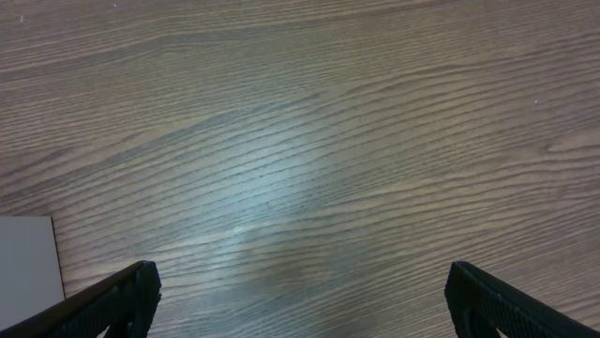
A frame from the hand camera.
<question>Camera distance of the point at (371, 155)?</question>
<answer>~0.327 m</answer>
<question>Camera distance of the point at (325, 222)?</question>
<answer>~0.312 m</answer>
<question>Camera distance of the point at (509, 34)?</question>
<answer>~0.368 m</answer>
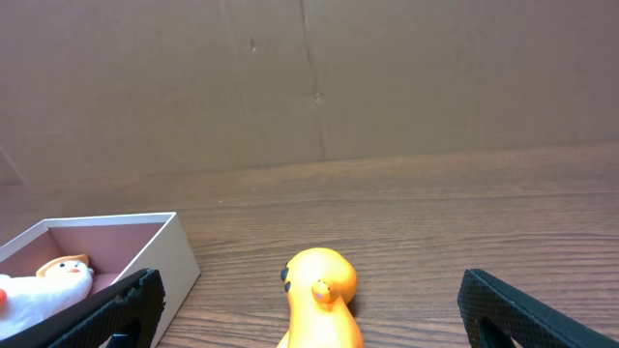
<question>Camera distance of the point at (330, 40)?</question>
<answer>~0.537 m</answer>
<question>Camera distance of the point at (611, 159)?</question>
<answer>~0.472 m</answer>
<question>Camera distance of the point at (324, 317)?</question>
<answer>~0.235 m</answer>
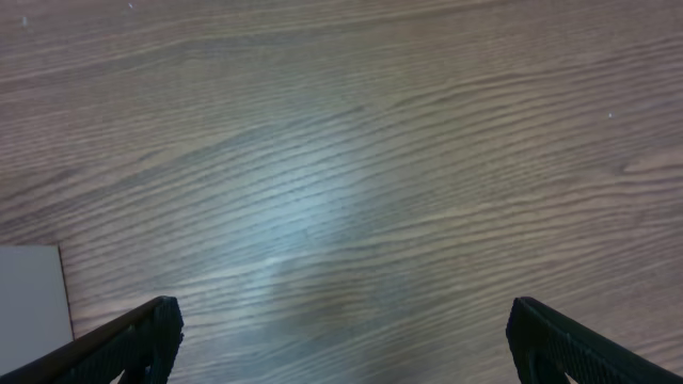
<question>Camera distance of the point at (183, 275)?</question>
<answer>~0.295 m</answer>
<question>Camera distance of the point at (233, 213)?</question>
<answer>~0.307 m</answer>
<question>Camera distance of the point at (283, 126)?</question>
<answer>~0.324 m</answer>
